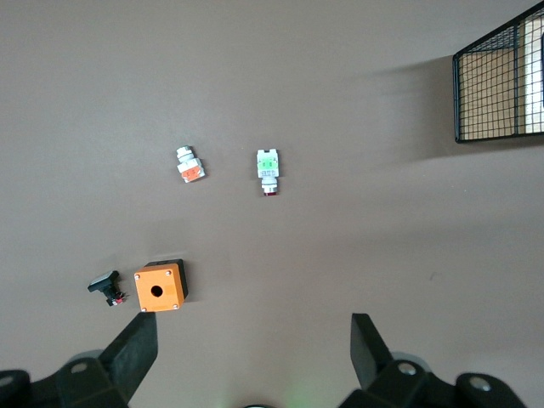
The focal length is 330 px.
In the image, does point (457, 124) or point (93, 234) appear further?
point (93, 234)

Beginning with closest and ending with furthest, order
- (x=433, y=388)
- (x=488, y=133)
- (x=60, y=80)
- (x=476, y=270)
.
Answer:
1. (x=433, y=388)
2. (x=488, y=133)
3. (x=60, y=80)
4. (x=476, y=270)

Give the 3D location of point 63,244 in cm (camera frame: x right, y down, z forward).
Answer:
(-41.8, 7.3, 64.6)

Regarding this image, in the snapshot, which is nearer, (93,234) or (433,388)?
(433,388)

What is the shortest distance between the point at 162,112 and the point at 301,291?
43.1 centimetres

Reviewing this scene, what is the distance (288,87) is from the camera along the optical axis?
23.46 inches

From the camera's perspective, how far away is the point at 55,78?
59.8 centimetres

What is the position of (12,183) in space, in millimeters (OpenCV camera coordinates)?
(-504, -47, 627)

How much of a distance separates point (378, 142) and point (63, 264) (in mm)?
659

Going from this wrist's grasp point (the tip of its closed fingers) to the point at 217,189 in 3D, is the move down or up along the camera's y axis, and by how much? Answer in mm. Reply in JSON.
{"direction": "up", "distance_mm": 96}

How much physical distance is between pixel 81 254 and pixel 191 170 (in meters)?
0.288

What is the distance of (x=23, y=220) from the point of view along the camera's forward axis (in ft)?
2.094

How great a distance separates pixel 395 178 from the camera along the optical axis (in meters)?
0.618

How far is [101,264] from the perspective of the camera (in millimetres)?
652

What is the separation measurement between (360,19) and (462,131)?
0.271 m

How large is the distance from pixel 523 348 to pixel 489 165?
38.2cm

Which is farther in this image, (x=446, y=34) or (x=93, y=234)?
(x=93, y=234)

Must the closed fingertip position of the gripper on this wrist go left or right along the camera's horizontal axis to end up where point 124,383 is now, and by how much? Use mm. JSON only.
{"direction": "left", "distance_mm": 45}

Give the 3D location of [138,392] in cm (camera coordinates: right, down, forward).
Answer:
(-29.0, 39.4, 69.7)

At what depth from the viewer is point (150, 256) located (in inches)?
25.51

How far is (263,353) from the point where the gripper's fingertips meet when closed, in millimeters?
564

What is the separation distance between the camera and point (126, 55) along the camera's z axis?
0.591 m

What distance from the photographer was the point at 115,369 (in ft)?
0.375

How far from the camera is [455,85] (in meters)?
0.587

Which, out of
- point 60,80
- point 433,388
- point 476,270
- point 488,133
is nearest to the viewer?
point 433,388

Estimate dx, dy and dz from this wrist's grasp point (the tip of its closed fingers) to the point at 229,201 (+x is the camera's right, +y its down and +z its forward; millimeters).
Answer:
(-75, -73, 465)

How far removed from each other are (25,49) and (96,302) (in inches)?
19.32
